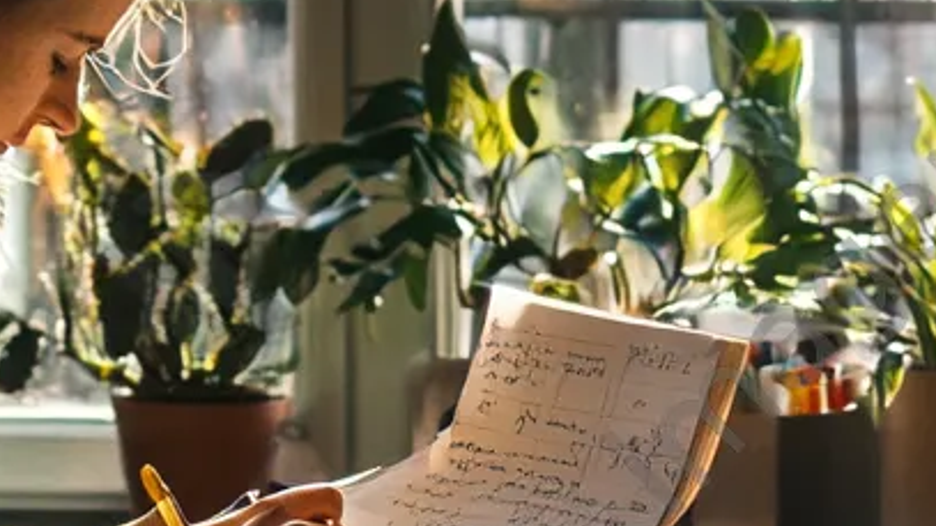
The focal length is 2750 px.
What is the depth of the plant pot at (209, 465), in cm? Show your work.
Opposite edges: (112, 409), (285, 409)
True span ≈ 14.3 cm
Span in pixels = 285 - 112 = 173 px
Depth = focal length × true span / span in pixels = 2750 × 14.3 / 173 = 227.3 cm
